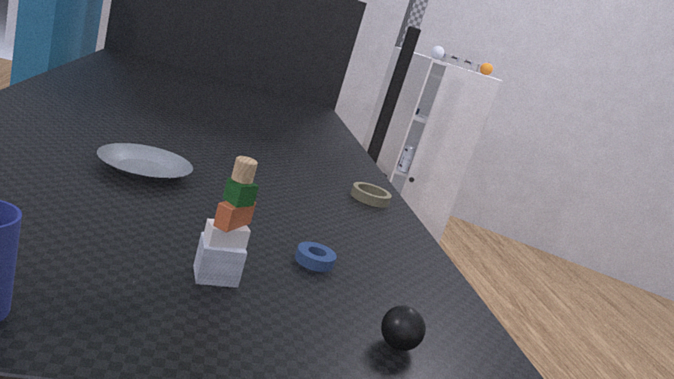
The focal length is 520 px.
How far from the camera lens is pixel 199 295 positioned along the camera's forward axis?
0.672 metres

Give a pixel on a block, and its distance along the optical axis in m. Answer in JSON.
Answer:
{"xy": [240, 193], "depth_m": 0.666}

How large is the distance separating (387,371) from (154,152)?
0.698 metres

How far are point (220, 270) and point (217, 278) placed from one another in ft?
0.043

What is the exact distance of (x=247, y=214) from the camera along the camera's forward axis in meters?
0.704

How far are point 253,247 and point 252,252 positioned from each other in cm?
1.7

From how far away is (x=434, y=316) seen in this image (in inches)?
31.76

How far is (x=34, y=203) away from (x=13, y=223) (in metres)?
0.308

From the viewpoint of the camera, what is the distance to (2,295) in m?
0.513

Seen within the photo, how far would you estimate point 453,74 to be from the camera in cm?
242.4

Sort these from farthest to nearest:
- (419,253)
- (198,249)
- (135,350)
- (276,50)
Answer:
1. (276,50)
2. (419,253)
3. (198,249)
4. (135,350)

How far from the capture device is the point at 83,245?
69.9 cm

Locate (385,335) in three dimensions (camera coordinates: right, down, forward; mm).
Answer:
(63, 190, 674)

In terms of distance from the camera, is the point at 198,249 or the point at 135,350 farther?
the point at 198,249

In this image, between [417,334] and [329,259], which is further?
[329,259]

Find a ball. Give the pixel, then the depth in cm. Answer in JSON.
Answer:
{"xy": [403, 328], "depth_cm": 66.0}

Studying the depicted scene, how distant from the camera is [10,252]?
19.76 inches

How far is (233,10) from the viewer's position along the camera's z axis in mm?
2217

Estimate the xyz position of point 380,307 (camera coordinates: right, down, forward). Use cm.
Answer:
(6.6, 18.0, 78.2)
